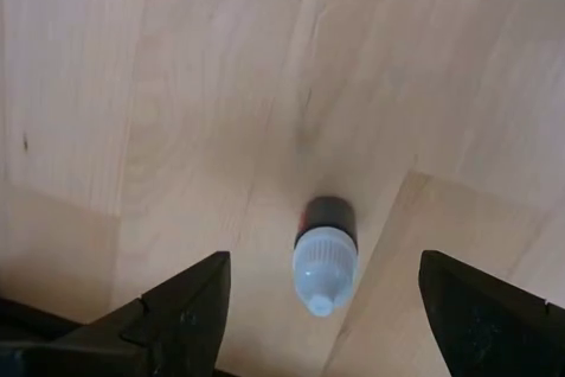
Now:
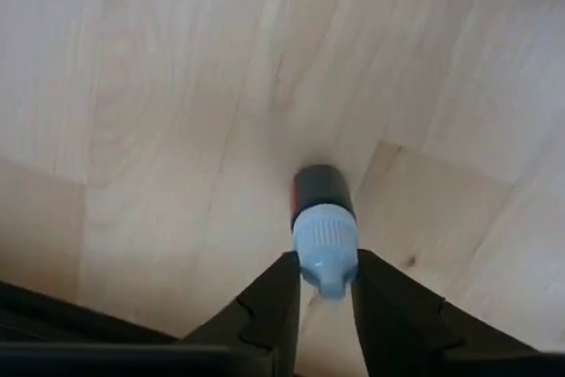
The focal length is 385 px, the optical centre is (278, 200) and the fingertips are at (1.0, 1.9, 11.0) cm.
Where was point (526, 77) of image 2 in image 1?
[556, 104]
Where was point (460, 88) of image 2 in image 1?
[488, 117]
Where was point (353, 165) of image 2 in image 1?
[379, 196]
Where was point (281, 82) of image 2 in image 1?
[308, 116]
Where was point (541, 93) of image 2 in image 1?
out of view
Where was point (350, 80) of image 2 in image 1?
[376, 111]
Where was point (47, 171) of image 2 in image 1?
[83, 205]
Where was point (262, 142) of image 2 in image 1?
[289, 175]
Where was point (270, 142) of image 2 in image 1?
[297, 174]
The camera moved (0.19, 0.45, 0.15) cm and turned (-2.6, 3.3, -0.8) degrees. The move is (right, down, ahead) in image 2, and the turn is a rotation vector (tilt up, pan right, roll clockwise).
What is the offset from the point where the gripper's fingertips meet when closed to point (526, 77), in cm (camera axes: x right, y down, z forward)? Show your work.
In image 1: (556, 104)
Lens distortion: small
Without the rotation = (556, 104) rotated by (2.6, -3.3, 0.8) degrees = (528, 93)
Parallax in y = 93 - 77 = 16 px
Pixels from centre = 93 - 200 = -107 px
Depth = (focal length * move down - pixels from centre * move ahead) / parallax = (385 * 0.45 - (-107) * 0.15) / 16 = (173.25 - (-16.05)) / 16 = 189.3 / 16 = 11.8 cm
Right of the camera = (x - centre x) * depth / focal length = (526 - 278) * 11.8 / 385 = 7.6 cm
Down from the camera = (y - centre y) * depth / focal length = (77 - 200) * 11.8 / 385 = -3.8 cm
Offset = (right, down, depth) - fingertips = (7.6, -3.8, 11.8) - (1.0, 1.9, 11.0) = (6.6, -5.7, 0.8) cm
Between the fingers? no
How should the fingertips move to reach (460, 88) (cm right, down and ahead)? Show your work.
In image 1: (488, 117)
Lens distortion: small
Without the rotation = (488, 117) rotated by (2.6, -3.3, 0.8) degrees = (463, 104)
Parallax in y = 104 - 88 = 16 px
Pixels from centre = 104 - 200 = -96 px
Depth = (focal length * move down - pixels from centre * move ahead) / parallax = (385 * 0.45 - (-96) * 0.15) / 16 = (173.25 - (-14.4)) / 16 = 187.65 / 16 = 11.7 cm
Right of the camera = (x - centre x) * depth / focal length = (460 - 278) * 11.7 / 385 = 5.5 cm
Down from the camera = (y - centre y) * depth / focal length = (88 - 200) * 11.7 / 385 = -3.4 cm
Offset = (right, down, depth) - fingertips = (5.5, -3.4, 11.7) - (1.0, 1.9, 11.0) = (4.5, -5.3, 0.7) cm
Between the fingers? no
